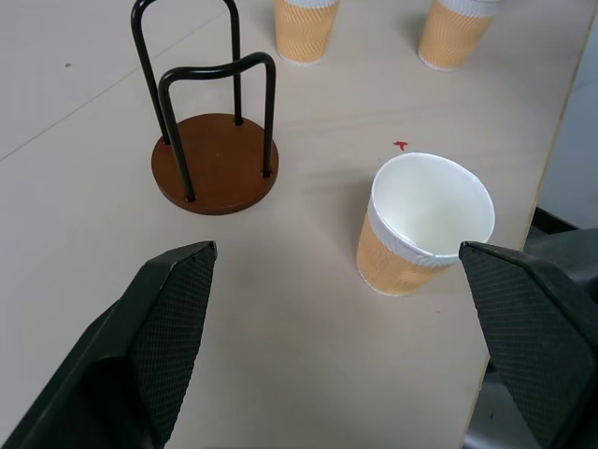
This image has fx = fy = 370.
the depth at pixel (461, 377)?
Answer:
0.246 m.
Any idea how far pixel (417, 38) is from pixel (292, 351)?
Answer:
0.392 m.
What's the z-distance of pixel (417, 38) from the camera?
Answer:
0.438 m.
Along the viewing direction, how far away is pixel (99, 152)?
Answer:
0.318 m.
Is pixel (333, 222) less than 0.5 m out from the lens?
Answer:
Yes.
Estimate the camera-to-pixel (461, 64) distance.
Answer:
0.409 m.
